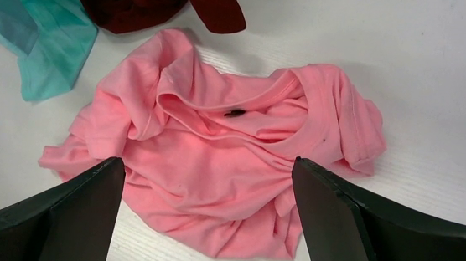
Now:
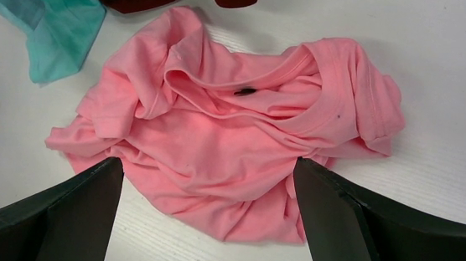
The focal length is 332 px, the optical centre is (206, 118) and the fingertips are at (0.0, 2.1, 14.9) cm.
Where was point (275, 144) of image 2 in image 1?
[264, 165]
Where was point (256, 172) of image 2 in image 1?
[247, 192]
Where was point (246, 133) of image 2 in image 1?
[237, 154]
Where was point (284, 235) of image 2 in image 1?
[274, 252]
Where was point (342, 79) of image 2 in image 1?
[327, 104]
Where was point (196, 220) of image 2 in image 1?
[188, 238]
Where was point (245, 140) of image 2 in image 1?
[236, 160]
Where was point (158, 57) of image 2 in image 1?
[150, 78]
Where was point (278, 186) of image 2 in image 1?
[268, 205]
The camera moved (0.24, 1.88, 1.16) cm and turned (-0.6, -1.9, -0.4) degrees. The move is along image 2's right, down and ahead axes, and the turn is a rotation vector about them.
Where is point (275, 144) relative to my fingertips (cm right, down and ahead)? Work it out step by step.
In image 1: (264, 165)
Lens distortion: small
With the camera's turn undone = (264, 165) rotated by (0.6, 1.9, 0.4) degrees = (275, 162)
Disparity in y = 162 − 144 = 18 px
Pixels from centre = 162 − 118 = 44 px
Depth = (focal length × move down − pixels from centre × move ahead) ÷ disparity = (332 × 1.88 − 44 × 1.16) ÷ 18 = (624.16 − 51.04) ÷ 18 = 573.12 ÷ 18 = 31.8 cm
Right of the camera = (x − centre x) × depth ÷ focal length = (275 − 206) × 31.8 ÷ 332 = 6.6 cm
Down from the camera = (y − centre y) × depth ÷ focal length = (144 − 118) × 31.8 ÷ 332 = 2.5 cm
From the fingertips = (right, down, depth) − fingertips = (6.6, 2.5, 31.8) − (0.0, 2.1, 14.9) = (6.6, 0.4, 16.9) cm
Between the fingers? no
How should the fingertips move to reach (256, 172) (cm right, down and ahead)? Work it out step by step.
In image 1: (247, 192)
Lens distortion: small
With the camera's turn undone = (247, 192) rotated by (0.6, 1.9, 0.4) degrees = (258, 189)
Disparity in y = 189 − 172 = 17 px
Pixels from centre = 189 − 118 = 71 px
Depth = (focal length × move down − pixels from centre × move ahead) ÷ disparity = (332 × 1.88 − 71 × 1.16) ÷ 17 = (624.16 − 82.36) ÷ 17 = 541.8 ÷ 17 = 31.9 cm
Right of the camera = (x − centre x) × depth ÷ focal length = (256 − 206) × 31.9 ÷ 332 = 4.8 cm
Down from the camera = (y − centre y) × depth ÷ focal length = (172 − 118) × 31.9 ÷ 332 = 5.2 cm
From the fingertips = (right, down, depth) − fingertips = (4.8, 5.2, 31.9) − (0.0, 2.1, 14.9) = (4.8, 3.1, 17.0) cm
Between the fingers? no
